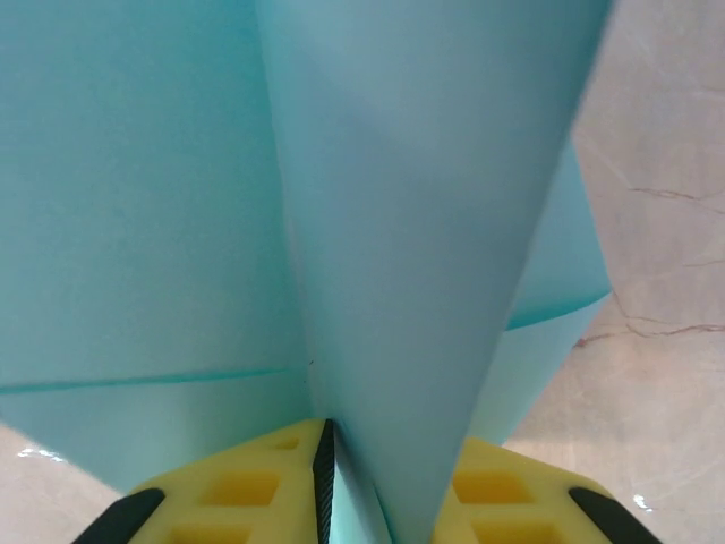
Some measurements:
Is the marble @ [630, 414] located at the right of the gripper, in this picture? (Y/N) Y.
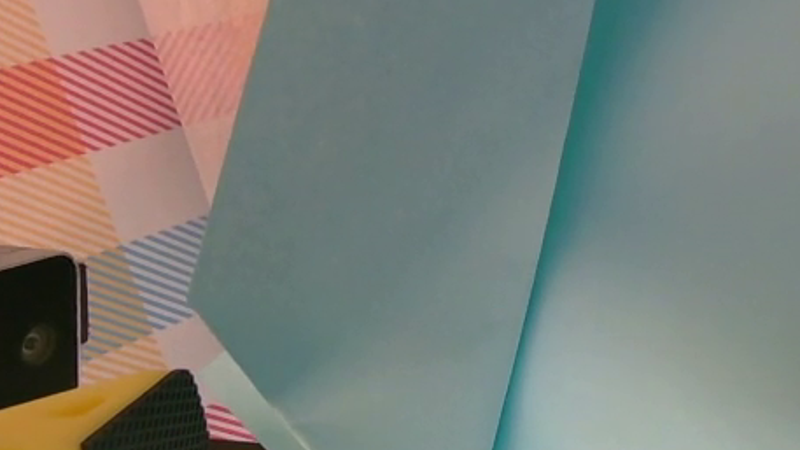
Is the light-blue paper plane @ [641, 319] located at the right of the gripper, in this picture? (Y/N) Y.
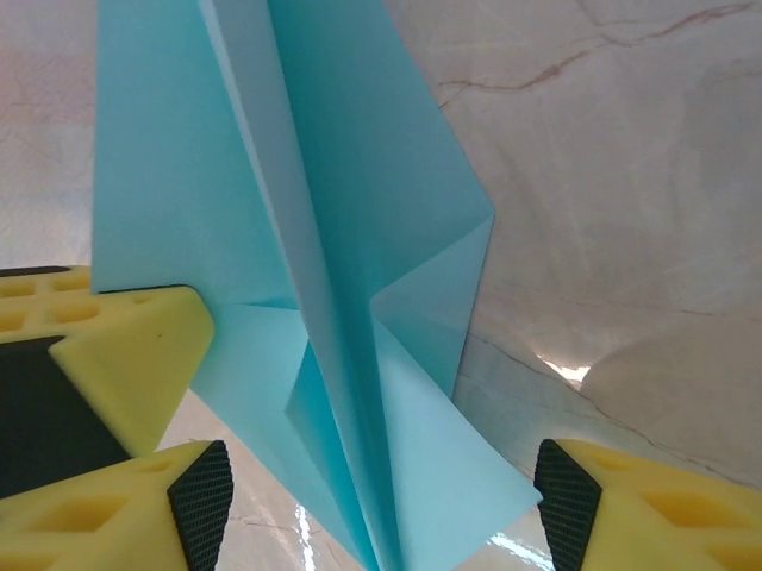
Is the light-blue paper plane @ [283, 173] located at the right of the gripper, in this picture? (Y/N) N.
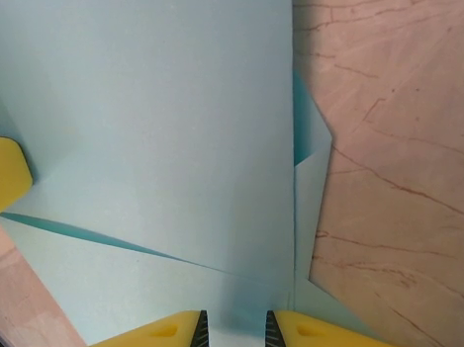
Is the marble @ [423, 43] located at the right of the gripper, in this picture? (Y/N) Y.
